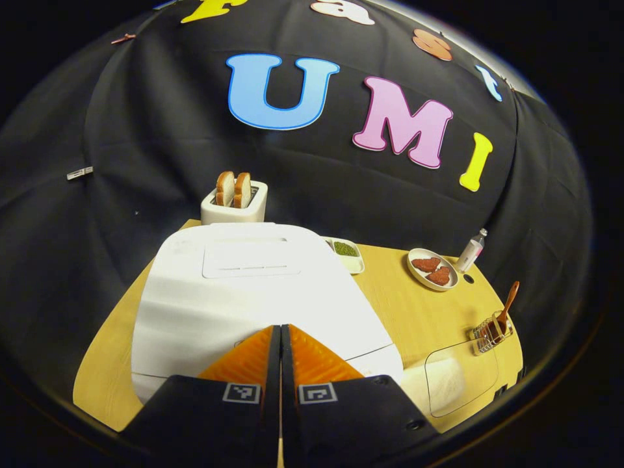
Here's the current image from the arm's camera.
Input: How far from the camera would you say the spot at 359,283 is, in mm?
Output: Looks like 512 millimetres.
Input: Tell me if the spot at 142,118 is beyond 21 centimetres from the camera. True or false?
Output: True
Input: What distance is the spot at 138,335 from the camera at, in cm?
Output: Looks like 11.1 centimetres.
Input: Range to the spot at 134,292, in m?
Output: 0.301 metres from the camera.
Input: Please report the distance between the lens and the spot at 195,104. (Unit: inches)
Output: About 16.5 inches from the camera.
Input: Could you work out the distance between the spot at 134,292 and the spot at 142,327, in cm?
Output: Close to 29.0 centimetres.
